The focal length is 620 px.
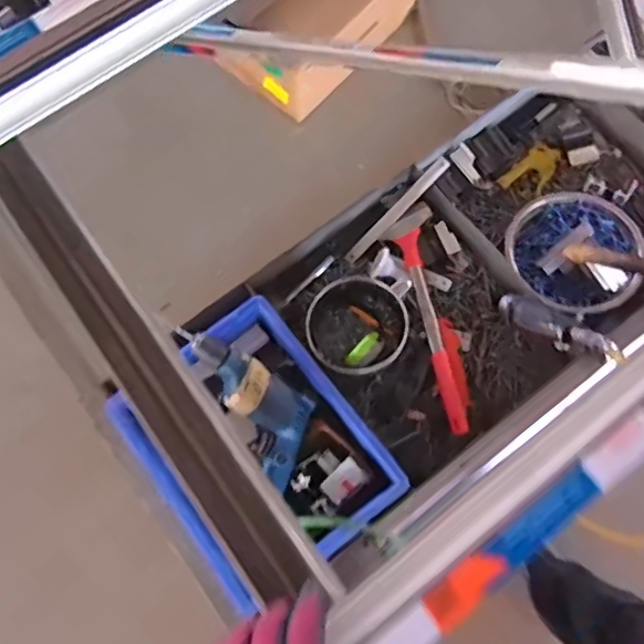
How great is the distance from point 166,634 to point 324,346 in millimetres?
671

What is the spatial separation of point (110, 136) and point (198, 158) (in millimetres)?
198

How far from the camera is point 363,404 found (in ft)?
3.057

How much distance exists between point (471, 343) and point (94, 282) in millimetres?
573

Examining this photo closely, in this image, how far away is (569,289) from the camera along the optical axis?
94.3 cm

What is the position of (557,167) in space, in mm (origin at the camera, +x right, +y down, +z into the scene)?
(401, -263, 1057)

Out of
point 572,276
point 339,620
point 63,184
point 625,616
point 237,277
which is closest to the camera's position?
point 339,620

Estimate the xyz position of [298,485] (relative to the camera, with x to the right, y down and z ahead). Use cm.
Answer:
(-3.2, 21.8, 82.6)

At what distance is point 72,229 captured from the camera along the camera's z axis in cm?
68.8

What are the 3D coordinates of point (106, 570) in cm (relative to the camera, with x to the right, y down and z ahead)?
(-41.0, 47.3, 117.9)

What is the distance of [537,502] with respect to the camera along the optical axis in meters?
0.458

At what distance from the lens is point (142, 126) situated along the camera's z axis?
138.7 cm

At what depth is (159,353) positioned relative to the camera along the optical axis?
0.631m

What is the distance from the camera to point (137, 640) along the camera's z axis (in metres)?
1.149

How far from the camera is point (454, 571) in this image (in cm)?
44.1

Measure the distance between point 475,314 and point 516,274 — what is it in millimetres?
89

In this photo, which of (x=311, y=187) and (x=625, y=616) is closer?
(x=625, y=616)

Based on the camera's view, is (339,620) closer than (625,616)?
Yes

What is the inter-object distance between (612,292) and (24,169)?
0.803 metres

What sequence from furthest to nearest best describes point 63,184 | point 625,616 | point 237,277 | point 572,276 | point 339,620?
point 237,277 > point 63,184 > point 572,276 > point 625,616 > point 339,620

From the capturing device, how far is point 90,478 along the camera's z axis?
1.232 m

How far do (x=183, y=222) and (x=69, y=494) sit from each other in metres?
0.642
